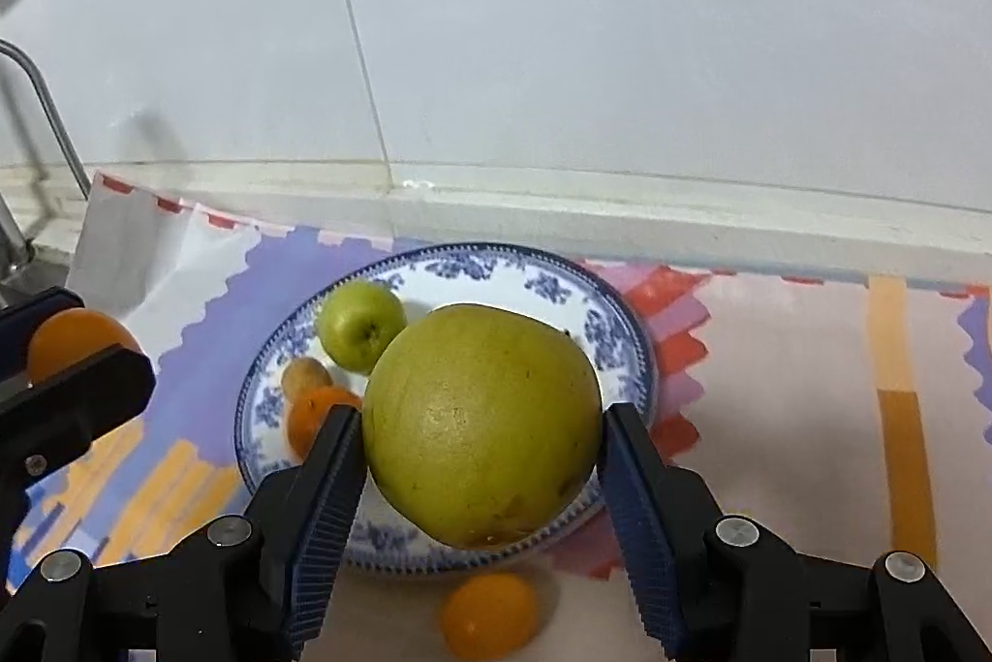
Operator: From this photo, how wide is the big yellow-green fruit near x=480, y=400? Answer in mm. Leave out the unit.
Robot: 46
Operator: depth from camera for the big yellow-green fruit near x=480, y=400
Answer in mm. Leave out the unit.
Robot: 103
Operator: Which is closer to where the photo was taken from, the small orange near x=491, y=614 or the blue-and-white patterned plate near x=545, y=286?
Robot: small orange
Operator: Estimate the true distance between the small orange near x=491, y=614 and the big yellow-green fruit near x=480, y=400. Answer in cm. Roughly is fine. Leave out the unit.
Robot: 13
